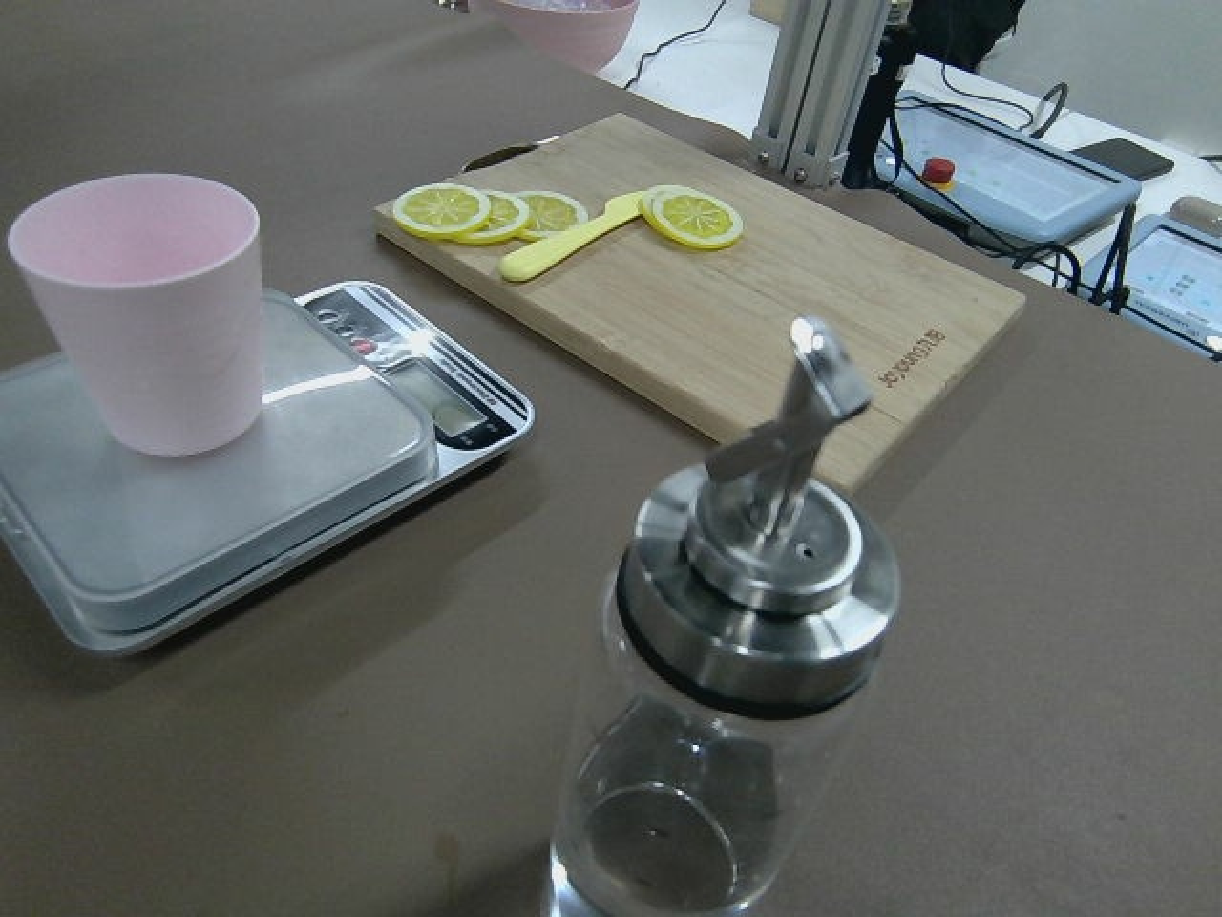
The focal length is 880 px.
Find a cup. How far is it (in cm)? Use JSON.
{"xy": [184, 325], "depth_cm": 28.8}
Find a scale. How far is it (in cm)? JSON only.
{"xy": [134, 543], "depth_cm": 30.6}
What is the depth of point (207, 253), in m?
0.335
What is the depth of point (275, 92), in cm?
67.4
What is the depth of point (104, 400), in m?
0.309
